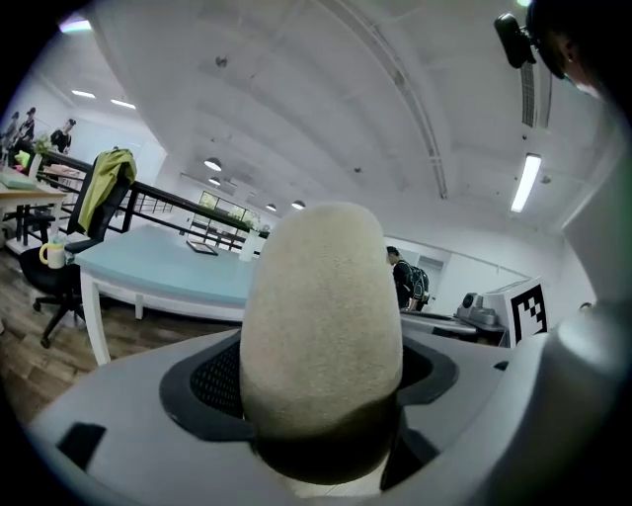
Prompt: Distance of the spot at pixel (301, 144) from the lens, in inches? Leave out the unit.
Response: 138.8

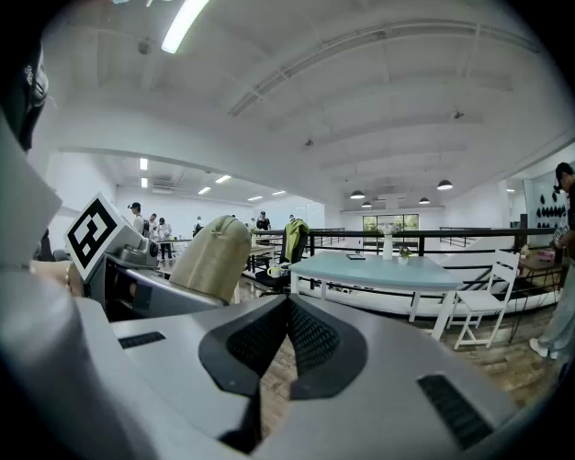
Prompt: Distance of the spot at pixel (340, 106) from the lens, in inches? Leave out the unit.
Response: 90.0

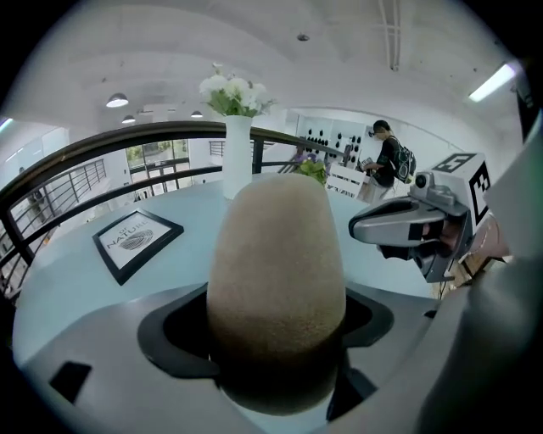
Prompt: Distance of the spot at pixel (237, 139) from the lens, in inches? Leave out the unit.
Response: 12.1

